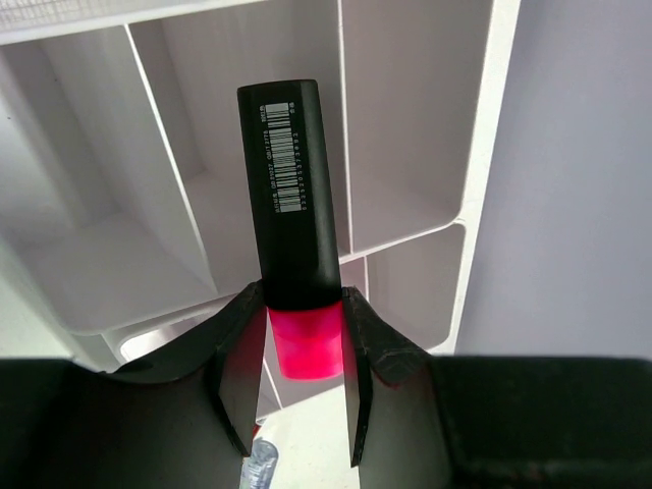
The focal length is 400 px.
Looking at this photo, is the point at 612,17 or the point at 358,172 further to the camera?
the point at 612,17

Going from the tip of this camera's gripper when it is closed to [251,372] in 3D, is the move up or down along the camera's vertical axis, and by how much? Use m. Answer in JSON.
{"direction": "down", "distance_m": 0.021}

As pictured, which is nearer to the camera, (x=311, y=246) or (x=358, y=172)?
(x=311, y=246)

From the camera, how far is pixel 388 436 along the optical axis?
6.0 centimetres

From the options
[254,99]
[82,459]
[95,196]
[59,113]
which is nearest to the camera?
[82,459]

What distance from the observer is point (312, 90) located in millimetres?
117

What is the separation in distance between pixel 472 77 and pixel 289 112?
0.070 meters

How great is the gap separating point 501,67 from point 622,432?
1.641ft

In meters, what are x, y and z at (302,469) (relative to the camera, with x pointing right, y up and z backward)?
(-0.021, -0.280, -0.504)

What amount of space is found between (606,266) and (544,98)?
24.1cm

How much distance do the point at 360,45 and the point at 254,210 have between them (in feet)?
0.288

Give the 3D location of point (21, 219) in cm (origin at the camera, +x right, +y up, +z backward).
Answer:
(-12.9, 1.3, -17.3)

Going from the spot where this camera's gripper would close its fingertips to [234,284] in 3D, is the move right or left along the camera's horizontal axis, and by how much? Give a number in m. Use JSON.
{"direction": "left", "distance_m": 0.027}

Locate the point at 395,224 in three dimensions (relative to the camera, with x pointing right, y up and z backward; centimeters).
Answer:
(3.4, 1.1, -17.7)

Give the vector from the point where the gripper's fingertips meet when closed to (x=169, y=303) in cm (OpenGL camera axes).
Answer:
(-5.1, -0.4, -0.1)

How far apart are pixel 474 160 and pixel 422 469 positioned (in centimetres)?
50.4

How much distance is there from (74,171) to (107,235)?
3.2cm

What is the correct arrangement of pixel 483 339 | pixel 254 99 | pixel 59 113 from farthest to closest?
pixel 483 339
pixel 59 113
pixel 254 99

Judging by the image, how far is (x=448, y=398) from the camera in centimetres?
4.1

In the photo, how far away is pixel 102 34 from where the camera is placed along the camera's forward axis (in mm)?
105

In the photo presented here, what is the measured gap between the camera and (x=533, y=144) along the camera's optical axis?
0.517 metres

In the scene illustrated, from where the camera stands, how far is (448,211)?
0.571 ft

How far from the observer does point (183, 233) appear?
5.59 inches

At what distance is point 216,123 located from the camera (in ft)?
0.639

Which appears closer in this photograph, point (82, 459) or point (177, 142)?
point (82, 459)

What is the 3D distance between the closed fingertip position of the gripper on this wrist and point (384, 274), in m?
0.106

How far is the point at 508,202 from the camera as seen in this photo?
587mm
